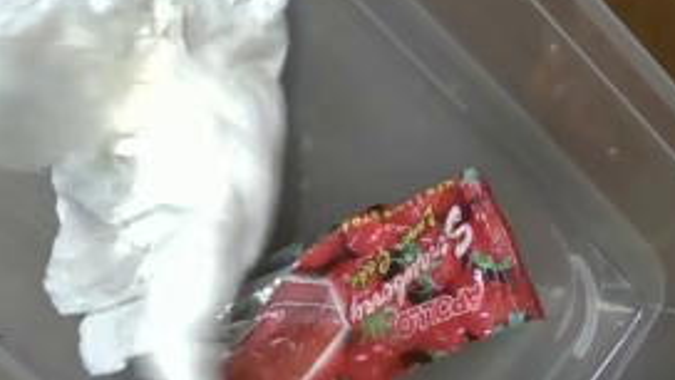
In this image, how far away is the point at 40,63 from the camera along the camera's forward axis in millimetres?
236

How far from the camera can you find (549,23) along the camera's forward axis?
0.211 meters

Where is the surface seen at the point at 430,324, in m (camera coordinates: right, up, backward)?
(0.031, -0.045, -0.268)

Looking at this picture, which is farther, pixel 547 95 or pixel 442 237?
pixel 442 237

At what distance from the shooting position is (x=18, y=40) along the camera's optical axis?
23.3cm

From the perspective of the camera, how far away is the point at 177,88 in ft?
0.817

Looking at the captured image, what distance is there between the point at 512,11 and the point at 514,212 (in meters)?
0.095

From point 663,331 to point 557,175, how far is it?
0.072 m

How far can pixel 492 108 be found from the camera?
0.287 metres

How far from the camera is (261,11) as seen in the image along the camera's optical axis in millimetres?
257

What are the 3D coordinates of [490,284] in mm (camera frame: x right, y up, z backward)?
(52, -32, -272)

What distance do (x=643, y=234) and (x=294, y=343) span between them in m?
0.126

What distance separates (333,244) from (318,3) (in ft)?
0.275

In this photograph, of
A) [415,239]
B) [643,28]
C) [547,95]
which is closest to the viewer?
[547,95]

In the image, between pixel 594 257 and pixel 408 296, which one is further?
pixel 594 257

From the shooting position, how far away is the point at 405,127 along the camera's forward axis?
287 millimetres

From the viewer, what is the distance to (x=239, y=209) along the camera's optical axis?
0.815 feet

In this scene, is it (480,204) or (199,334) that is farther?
(480,204)

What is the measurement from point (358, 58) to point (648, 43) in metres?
0.122

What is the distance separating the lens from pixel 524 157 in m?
0.293

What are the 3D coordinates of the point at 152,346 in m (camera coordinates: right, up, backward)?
(-0.055, -0.047, -0.247)

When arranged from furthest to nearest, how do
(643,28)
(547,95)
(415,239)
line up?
(643,28) → (415,239) → (547,95)

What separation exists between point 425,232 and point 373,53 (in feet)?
0.216
